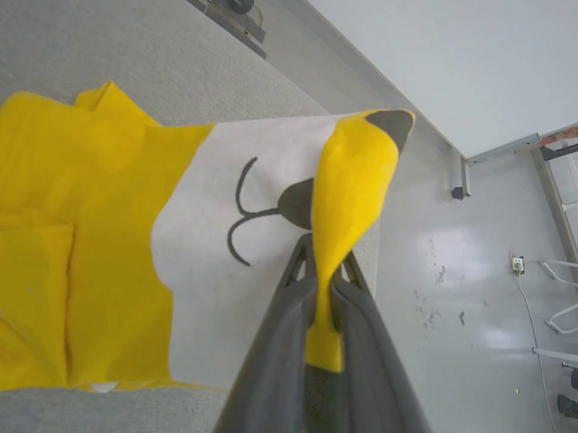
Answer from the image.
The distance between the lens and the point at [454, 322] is 117 centimeters.
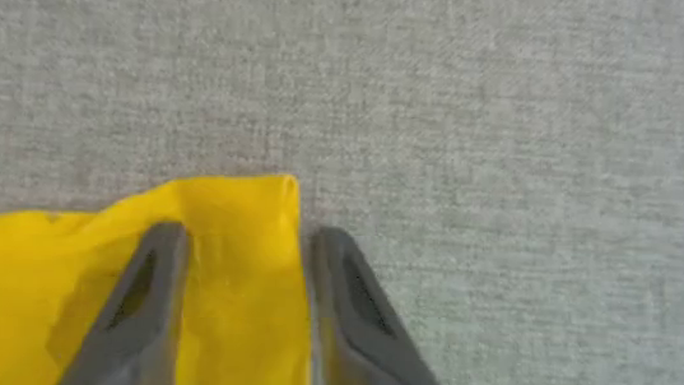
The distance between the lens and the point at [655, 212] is 12 centimeters.
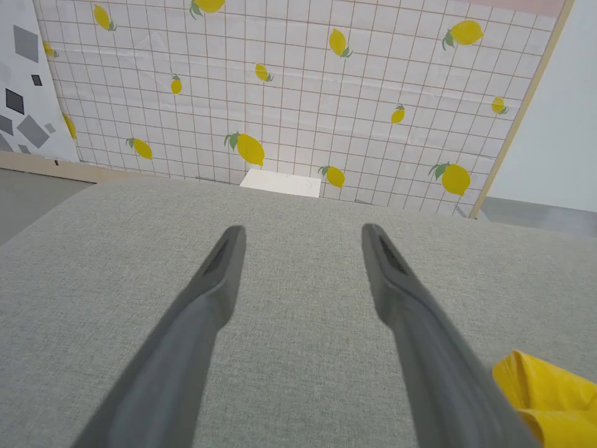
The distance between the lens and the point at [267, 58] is 73 centimeters.
